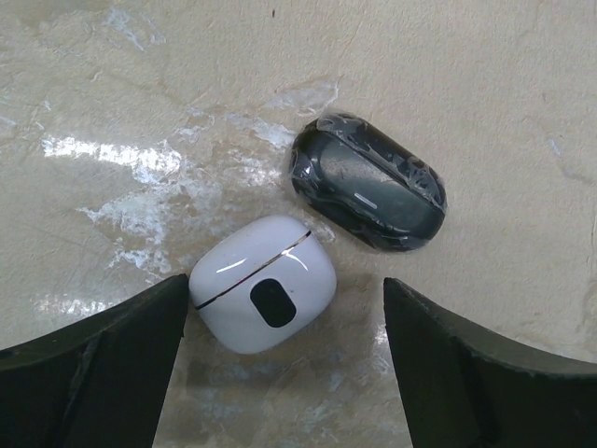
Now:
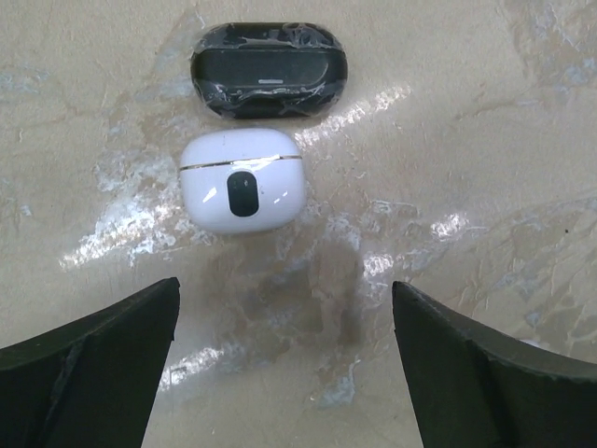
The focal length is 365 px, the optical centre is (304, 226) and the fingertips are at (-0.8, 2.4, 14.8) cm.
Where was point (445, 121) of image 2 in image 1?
[485, 325]
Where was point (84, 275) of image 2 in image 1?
[55, 245]
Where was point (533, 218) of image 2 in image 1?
out of view
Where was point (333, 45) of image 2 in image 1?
[441, 206]
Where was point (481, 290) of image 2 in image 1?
out of view
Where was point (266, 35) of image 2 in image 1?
[389, 157]
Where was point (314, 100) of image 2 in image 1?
[392, 242]
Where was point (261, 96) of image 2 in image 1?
[348, 208]
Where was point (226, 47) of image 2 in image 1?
[347, 142]
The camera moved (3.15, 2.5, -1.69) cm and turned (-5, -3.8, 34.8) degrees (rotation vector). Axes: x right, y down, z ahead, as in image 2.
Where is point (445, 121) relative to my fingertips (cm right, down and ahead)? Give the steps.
Same point in image 1: (485, 325)
Lens distortion: small
With the camera's turn undone = (485, 325) rotated by (5, 3.8, -34.8) degrees = (530, 165)
Parallax in x = 530 − 445 = 85 px
Pixels from centre = 530 − 304 = 226 px
Depth = (focal length × move right − pixels from centre × move ahead) ÷ parallax = (365 × 3.15 − 226 × (-1.69)) ÷ 85 = (1149.75 − (-381.94)) ÷ 85 = 1531.69 ÷ 85 = 18.0 cm
Right of the camera = (x − centre x) × depth ÷ focal length = (445 − 304) × 18.0 ÷ 365 = 7.0 cm
Down from the camera = (y − centre y) × depth ÷ focal length = (121 − 226) × 18.0 ÷ 365 = -5.2 cm
Offset = (right, down, depth) − fingertips = (7.0, -5.2, 18.0) − (-0.8, 2.4, 14.8) = (7.8, -7.6, 3.2) cm
Between the fingers? no
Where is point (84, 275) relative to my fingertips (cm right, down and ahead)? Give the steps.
Same point in image 1: (55, 245)
Lens distortion: small
With the camera's turn undone = (55, 245) rotated by (5, 3.8, -34.8) degrees = (134, 339)
Parallax in y = 339 − 275 = 64 px
Pixels from centre = 339 − 226 = 113 px
Depth = (focal length × move down − pixels from centre × move ahead) ÷ parallax = (365 × 2.5 − 113 × (-1.69)) ÷ 64 = (912.5 − (-190.97)) ÷ 64 = 1103.47 ÷ 64 = 17.2 cm
Right of the camera = (x − centre x) × depth ÷ focal length = (84 − 304) × 17.2 ÷ 365 = -10.4 cm
Down from the camera = (y − centre y) × depth ÷ focal length = (275 − 226) × 17.2 ÷ 365 = 2.3 cm
Offset = (right, down, depth) − fingertips = (-10.4, 2.3, 17.2) − (-0.8, 2.4, 14.8) = (-9.6, -0.1, 2.4) cm
Between the fingers? no
